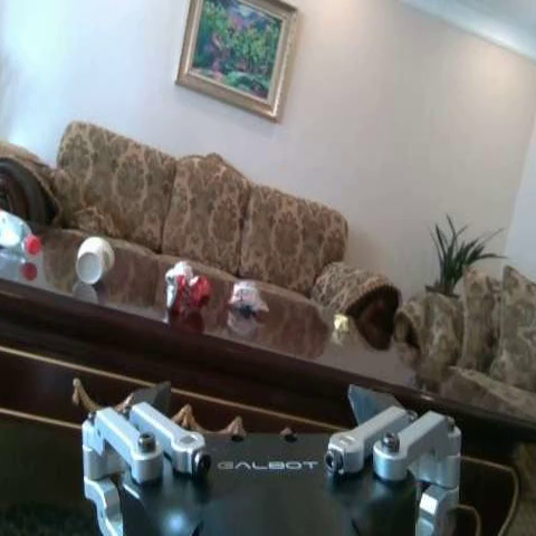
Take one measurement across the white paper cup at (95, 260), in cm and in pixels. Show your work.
Actual size: about 7.7 cm
Opposite edges: (77, 260), (113, 260)
Size in pixels = 113 - 77 = 36 px
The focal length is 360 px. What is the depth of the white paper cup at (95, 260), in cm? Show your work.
Distance from the camera = focal length * actual size / size in pixels = 360 * 7.7 / 36 = 77.0 cm
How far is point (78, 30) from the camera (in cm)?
270.9
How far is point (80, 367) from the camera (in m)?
0.745
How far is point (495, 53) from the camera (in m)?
3.166
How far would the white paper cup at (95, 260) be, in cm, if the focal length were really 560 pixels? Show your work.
Distance from the camera = focal length * actual size / size in pixels = 560 * 7.7 / 36 = 119.8 cm
